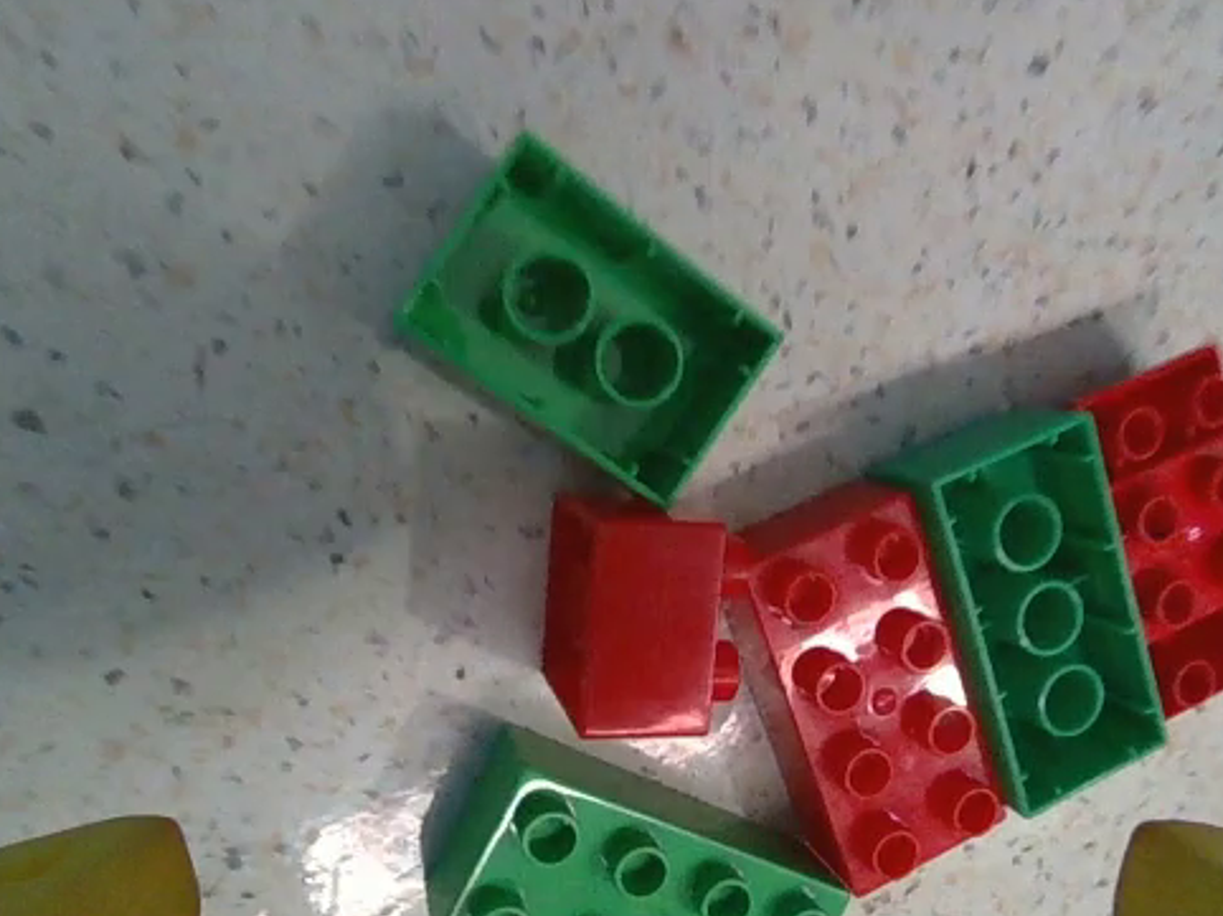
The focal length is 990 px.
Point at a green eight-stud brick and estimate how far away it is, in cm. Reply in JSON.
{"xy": [638, 889], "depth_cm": 15.4}
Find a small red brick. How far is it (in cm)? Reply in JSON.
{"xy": [638, 617], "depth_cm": 13.7}
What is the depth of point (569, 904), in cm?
15.4
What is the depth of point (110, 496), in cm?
14.6
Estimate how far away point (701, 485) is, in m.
0.170
